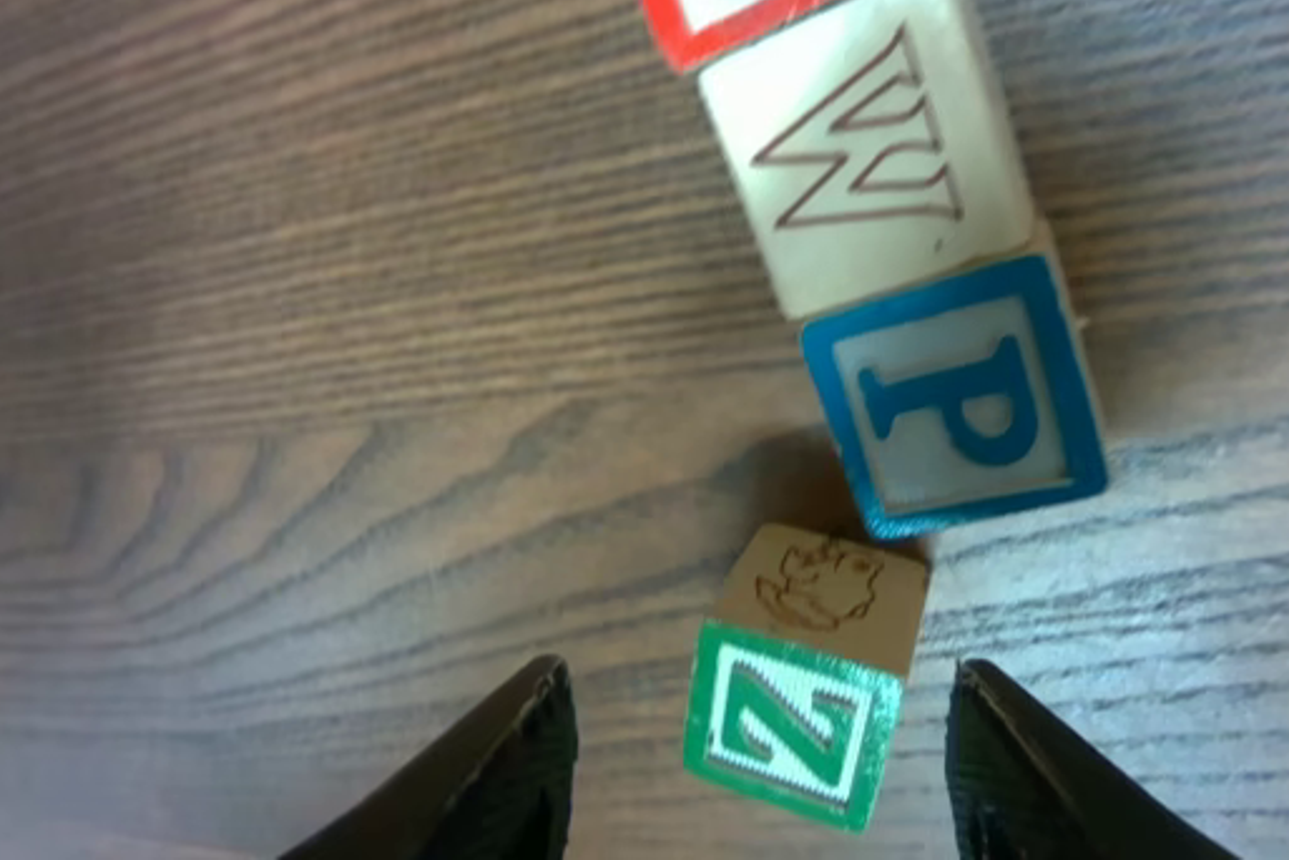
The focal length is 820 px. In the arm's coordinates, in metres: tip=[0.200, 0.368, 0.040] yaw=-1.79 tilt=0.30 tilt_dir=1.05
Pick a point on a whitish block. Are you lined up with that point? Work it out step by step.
Whitish block: at (855, 106)
Where the gripper would land: (814, 572)
Offset right in the picture ~ 0.005 m
Offset up in the picture ~ 0.066 m
Picture right, in the arm's axes = (cos(yaw), sin(yaw)) = (cos(-1.79), sin(-1.79)) = (-0.217, -0.976)
Picture up, in the arm's axes = (-sin(yaw), cos(yaw)) = (0.976, -0.217)
Move = offset right * picture right + offset up * picture up = 0.005 * (-0.217, -0.976) + 0.066 * (0.976, -0.217) = (0.063, -0.019) m
Target = tip + move = (0.200, 0.368) + (0.063, -0.019) = (0.263, 0.349) m
Distance to move = sqrt(0.063**2 + (-0.019)**2) = 0.066 m
Lined up (within 0.02 m)? 0.066 >= 0.02, so no
